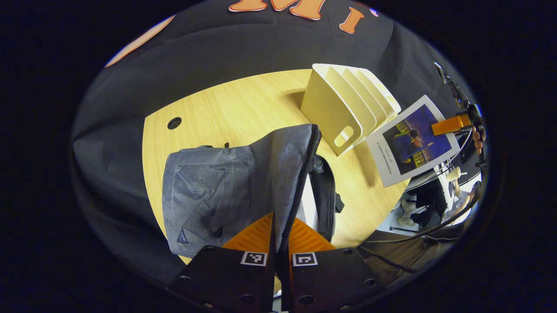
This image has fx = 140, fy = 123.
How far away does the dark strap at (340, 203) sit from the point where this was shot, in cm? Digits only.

28.2

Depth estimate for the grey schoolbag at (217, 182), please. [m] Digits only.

0.262

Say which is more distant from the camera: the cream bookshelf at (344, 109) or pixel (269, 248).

cream bookshelf at (344, 109)

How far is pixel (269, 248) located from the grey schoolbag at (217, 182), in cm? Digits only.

21.8

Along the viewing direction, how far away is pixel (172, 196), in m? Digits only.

0.224

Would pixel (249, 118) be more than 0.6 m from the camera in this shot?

Nope

